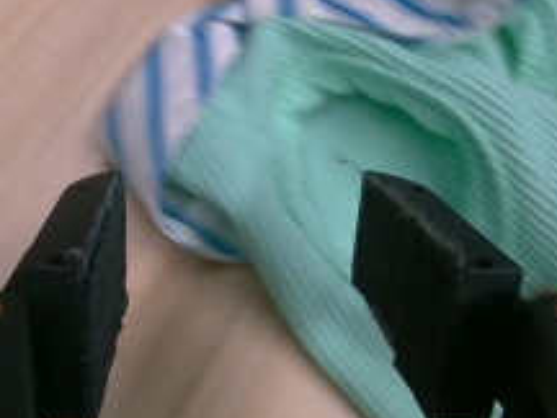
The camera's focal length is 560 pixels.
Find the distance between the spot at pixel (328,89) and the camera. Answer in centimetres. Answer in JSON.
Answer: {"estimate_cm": 15.9}
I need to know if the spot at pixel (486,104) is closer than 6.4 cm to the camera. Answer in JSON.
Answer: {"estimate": false}
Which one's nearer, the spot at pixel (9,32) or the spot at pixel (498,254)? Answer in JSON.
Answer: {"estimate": "spot at pixel (498,254)"}
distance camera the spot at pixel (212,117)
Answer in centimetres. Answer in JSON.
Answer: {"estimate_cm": 14.2}
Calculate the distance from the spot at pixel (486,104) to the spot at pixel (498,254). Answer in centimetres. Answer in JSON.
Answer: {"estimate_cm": 8.1}
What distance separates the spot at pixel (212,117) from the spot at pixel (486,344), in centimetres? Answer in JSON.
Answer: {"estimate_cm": 8.8}
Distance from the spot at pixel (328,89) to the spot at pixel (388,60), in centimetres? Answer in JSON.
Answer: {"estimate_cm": 1.7}
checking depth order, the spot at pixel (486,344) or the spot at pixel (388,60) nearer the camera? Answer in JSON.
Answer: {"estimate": "spot at pixel (486,344)"}
